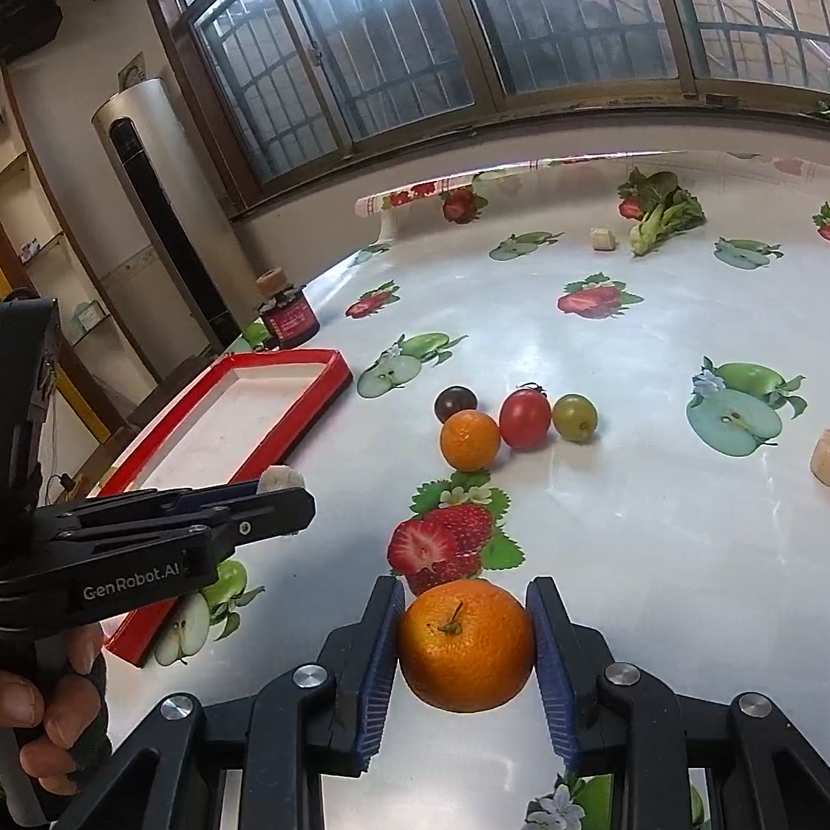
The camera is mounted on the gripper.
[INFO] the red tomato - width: 2.9 centimeters.
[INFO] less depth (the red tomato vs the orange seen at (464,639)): The orange.
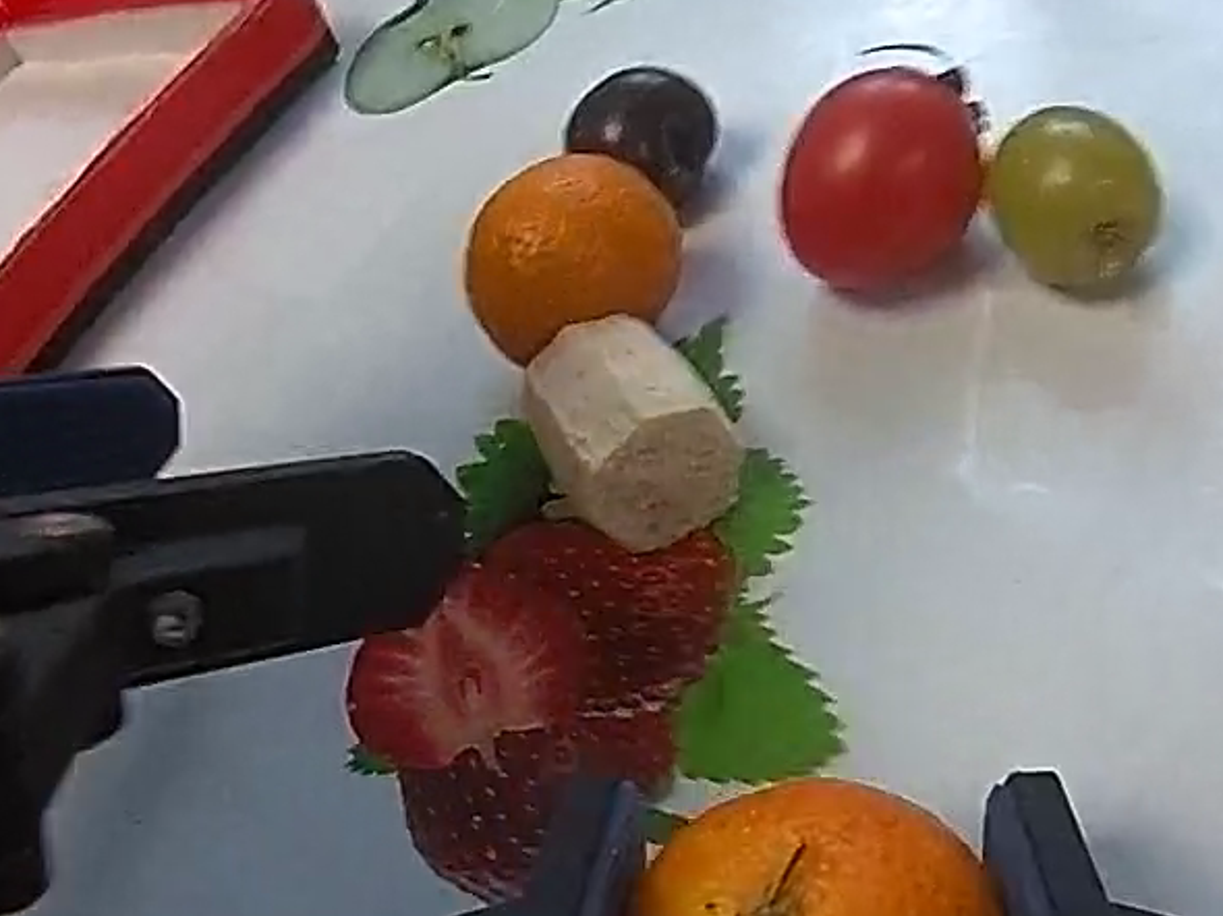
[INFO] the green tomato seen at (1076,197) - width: 2.6 centimeters.
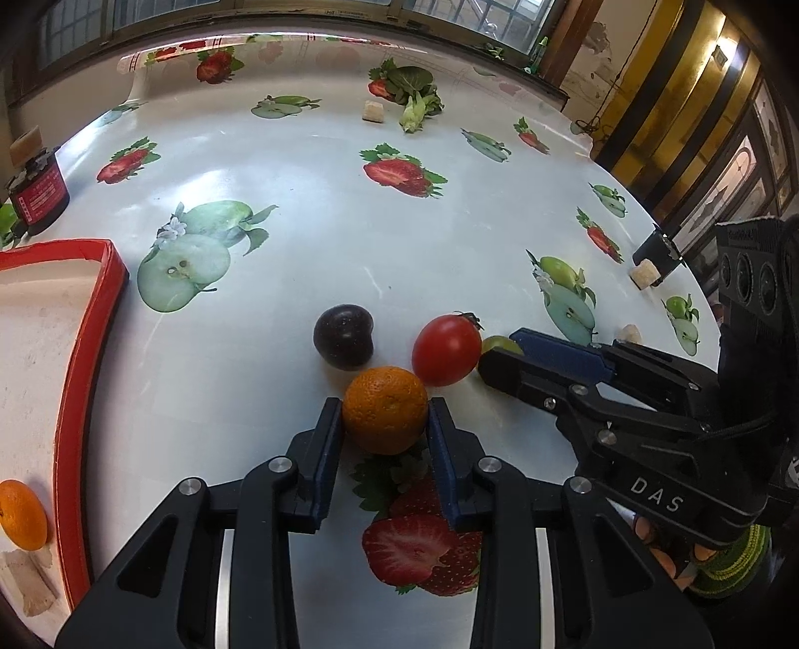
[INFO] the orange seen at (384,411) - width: 3.1 centimeters.
